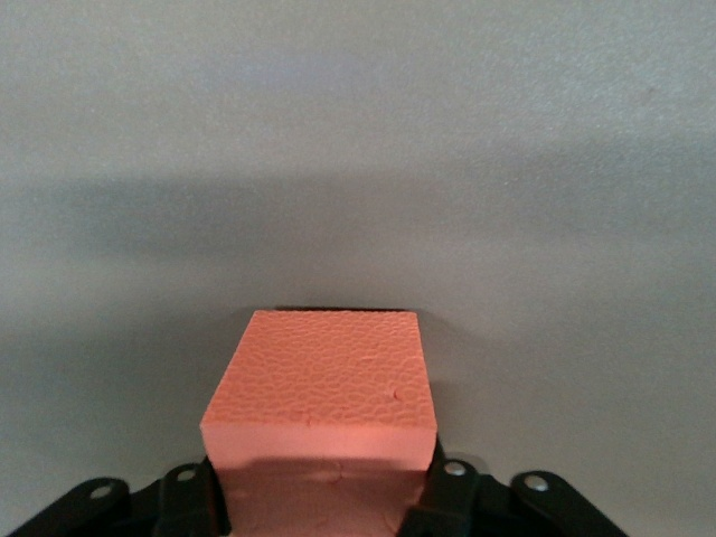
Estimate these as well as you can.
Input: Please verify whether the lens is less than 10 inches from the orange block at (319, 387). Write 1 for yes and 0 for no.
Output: 1
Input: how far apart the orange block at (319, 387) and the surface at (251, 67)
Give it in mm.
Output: 104 millimetres.
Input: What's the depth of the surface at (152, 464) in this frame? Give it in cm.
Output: 19.5 centimetres.
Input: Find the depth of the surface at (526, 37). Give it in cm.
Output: 13.4 centimetres.
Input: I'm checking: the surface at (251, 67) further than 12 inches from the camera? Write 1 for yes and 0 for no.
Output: 0
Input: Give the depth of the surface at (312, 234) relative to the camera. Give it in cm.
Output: 16.0 centimetres.
